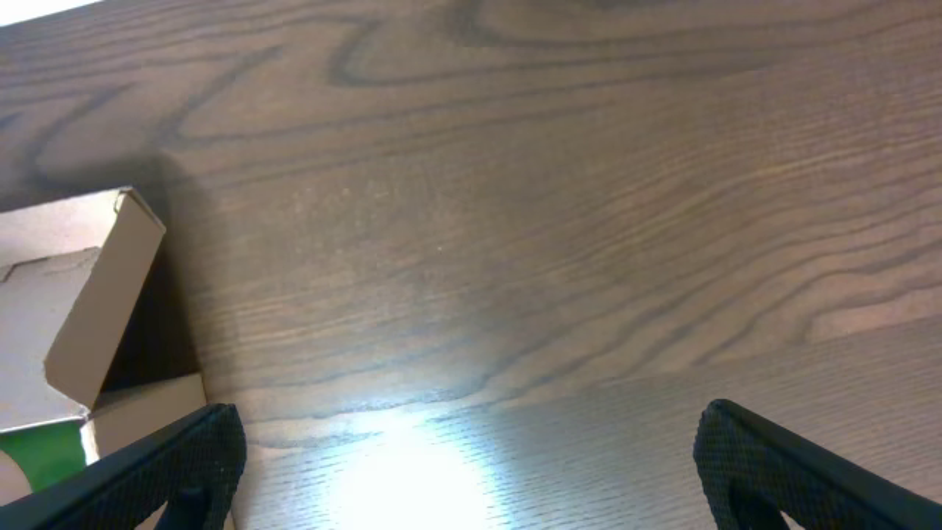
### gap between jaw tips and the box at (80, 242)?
14.3 in

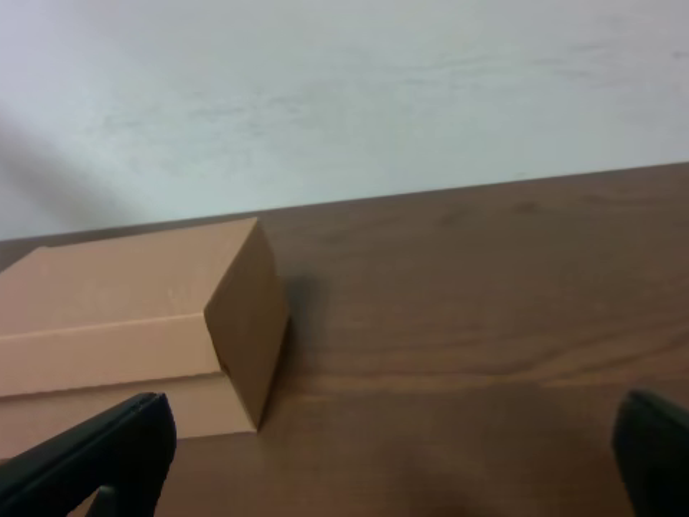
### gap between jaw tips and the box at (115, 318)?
9.1 in

